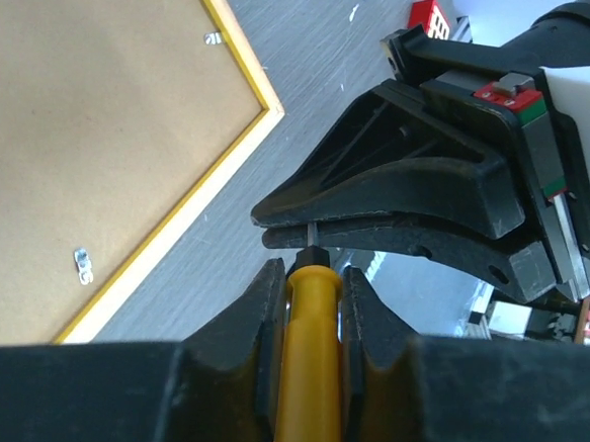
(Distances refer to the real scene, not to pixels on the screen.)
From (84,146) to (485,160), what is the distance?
25.4 centimetres

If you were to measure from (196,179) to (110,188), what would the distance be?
0.07m

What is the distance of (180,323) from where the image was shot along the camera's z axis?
36.4 cm

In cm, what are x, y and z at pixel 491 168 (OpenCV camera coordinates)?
(5.0, -1.3, 10.8)

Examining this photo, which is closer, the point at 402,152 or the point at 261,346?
the point at 261,346

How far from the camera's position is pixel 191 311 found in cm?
37.2

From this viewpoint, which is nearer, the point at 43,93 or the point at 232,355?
the point at 232,355

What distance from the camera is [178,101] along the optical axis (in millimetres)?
331

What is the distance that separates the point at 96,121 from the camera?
0.29 m

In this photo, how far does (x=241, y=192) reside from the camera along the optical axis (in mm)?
400

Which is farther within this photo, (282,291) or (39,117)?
(39,117)

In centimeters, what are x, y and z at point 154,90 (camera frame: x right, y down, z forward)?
(-10.0, -9.3, 31.5)

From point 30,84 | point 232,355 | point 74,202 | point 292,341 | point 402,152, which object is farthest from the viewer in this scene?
point 74,202

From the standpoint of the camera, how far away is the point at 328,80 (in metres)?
0.48

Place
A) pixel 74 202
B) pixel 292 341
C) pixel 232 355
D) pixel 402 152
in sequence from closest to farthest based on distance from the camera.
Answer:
pixel 232 355 < pixel 292 341 < pixel 402 152 < pixel 74 202

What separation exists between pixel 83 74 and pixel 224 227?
6.42 inches

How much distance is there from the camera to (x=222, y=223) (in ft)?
1.26

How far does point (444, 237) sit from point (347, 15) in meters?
0.42

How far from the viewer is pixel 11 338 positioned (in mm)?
264

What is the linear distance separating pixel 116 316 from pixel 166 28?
0.21 meters

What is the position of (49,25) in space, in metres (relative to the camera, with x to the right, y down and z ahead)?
(-0.144, -0.115, 0.262)

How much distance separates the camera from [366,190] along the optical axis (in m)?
0.15

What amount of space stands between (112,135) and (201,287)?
145mm
